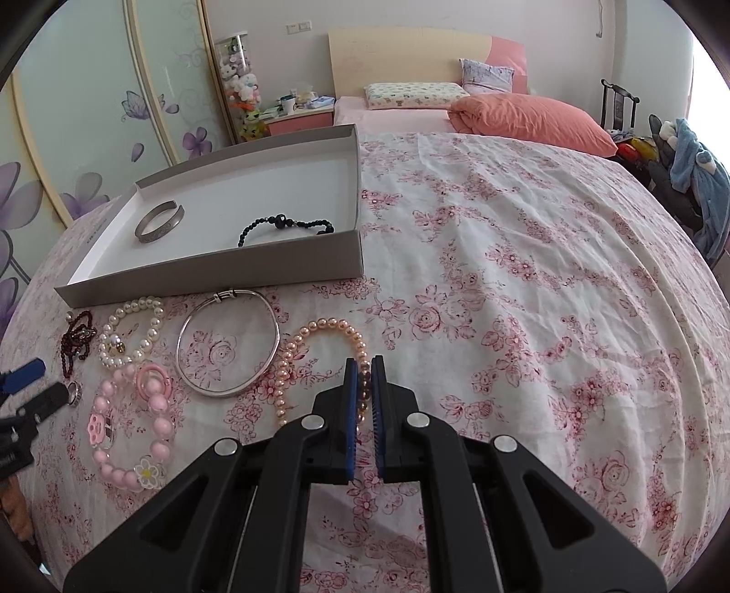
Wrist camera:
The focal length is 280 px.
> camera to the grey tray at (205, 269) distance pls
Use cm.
approx. 15.0 cm
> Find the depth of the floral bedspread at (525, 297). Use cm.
approx. 14.8 cm
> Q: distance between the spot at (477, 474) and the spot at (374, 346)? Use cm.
approx. 8.4 cm
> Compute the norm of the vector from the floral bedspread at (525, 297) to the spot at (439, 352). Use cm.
approx. 6.6 cm
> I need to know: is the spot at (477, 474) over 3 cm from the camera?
yes
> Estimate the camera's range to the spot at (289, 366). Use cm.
approx. 13.4 cm
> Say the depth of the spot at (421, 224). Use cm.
approx. 19.6 cm
